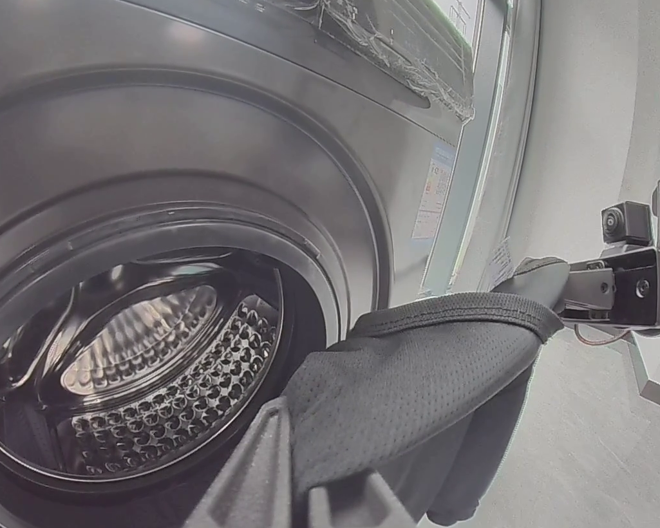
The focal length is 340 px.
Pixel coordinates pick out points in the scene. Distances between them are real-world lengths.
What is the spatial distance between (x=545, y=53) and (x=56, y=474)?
272.8 centimetres

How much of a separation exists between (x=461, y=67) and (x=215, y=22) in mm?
287

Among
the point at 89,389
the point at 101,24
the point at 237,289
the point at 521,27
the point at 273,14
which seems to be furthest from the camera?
the point at 521,27

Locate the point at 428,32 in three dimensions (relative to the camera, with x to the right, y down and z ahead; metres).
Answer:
(0.092, -0.200, 0.248)

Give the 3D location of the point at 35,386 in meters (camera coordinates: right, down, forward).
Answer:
(-0.413, 0.191, 0.360)

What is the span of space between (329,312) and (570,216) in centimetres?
222.3

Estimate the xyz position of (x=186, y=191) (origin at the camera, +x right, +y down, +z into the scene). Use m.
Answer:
(-0.075, -0.037, 0.162)

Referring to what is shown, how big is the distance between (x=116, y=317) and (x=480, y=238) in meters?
1.999

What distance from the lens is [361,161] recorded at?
0.795 ft

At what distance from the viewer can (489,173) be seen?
6.061 feet

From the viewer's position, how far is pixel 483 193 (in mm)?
1882

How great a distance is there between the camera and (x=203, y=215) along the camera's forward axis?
0.170 metres

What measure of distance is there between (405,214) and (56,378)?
1.709ft

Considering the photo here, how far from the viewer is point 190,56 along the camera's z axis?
4.94 inches

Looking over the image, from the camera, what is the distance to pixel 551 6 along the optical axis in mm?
1617

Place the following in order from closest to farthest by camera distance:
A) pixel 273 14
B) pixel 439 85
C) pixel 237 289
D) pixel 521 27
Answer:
pixel 273 14
pixel 439 85
pixel 237 289
pixel 521 27

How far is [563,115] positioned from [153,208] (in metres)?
2.425

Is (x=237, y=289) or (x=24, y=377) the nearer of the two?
(x=24, y=377)

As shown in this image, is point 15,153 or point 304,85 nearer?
point 15,153

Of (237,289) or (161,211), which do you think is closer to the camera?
(161,211)

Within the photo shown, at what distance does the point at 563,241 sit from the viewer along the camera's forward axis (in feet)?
6.319

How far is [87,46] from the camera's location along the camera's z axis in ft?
0.305

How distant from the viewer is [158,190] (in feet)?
0.493
